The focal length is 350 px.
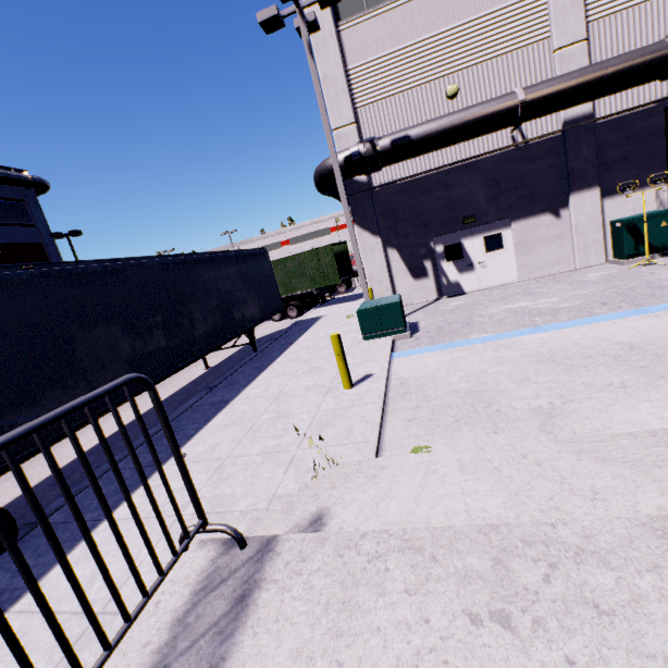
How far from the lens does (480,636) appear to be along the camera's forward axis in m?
1.11

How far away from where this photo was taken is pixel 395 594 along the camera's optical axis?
1316 millimetres

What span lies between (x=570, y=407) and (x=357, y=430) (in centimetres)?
301

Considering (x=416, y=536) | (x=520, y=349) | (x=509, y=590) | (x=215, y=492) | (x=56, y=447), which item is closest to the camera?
(x=509, y=590)

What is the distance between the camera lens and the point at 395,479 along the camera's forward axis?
10.4 feet

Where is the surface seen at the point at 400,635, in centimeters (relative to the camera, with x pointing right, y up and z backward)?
(23, -102, -117)

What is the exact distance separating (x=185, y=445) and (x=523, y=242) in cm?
1383

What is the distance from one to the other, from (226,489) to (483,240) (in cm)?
1339

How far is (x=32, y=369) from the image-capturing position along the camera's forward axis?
17.9 feet

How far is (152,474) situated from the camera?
18.9ft

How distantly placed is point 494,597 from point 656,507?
1.10m

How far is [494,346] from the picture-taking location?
7.75 meters

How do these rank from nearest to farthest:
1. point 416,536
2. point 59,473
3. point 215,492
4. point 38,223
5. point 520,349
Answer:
point 59,473 → point 416,536 → point 215,492 → point 520,349 → point 38,223

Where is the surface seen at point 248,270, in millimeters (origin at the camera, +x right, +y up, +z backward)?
(-3276, 2428, -13317)

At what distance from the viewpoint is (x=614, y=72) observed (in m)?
10.7

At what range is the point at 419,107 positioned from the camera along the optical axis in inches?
523

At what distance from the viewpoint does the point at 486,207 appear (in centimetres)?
1373

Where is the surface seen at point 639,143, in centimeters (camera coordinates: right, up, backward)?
(1070, 669, -1228)

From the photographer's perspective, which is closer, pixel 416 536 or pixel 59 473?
pixel 59 473

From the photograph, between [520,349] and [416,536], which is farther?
[520,349]

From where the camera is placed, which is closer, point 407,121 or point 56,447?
point 56,447

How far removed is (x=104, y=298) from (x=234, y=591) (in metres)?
7.12

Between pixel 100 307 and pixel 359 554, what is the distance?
23.8 ft
